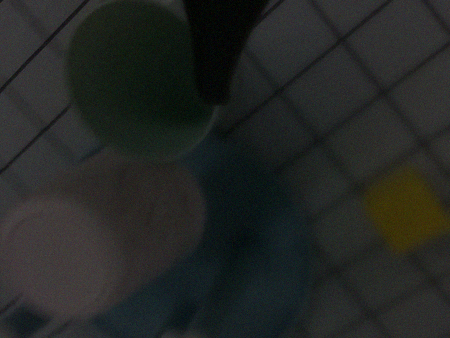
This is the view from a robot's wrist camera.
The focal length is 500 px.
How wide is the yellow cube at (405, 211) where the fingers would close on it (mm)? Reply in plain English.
Measured across, the yellow cube at (405, 211) comes to 40 mm.
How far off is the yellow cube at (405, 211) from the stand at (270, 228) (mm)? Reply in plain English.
The real-world distance between the stand at (270, 228) and the yellow cube at (405, 211) is approximately 103 mm.
